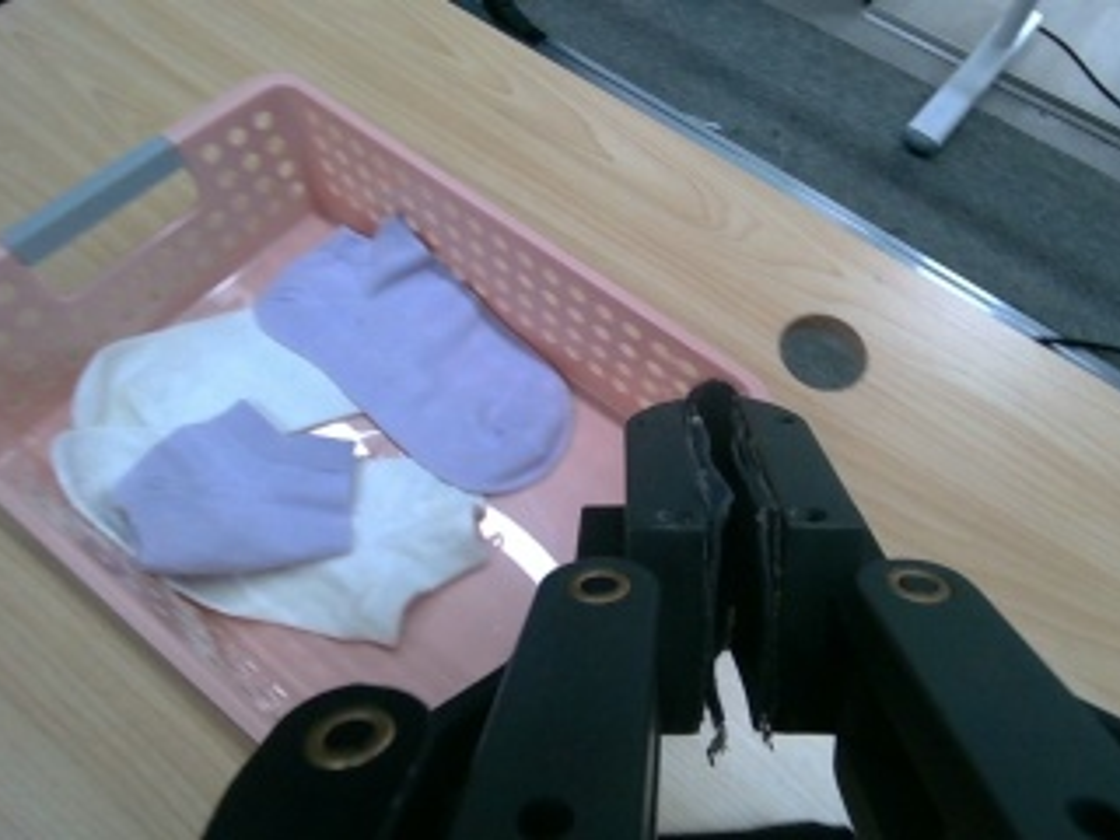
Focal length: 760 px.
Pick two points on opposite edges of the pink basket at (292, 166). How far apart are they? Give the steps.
True span ≈ 21.1 cm
Edges: (99, 597), (474, 196)
Span in pixels = √((474 − 99)² + (597 − 196)²) = 549 px
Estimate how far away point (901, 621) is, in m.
0.07
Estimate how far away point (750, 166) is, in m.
1.31
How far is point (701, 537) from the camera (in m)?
0.08
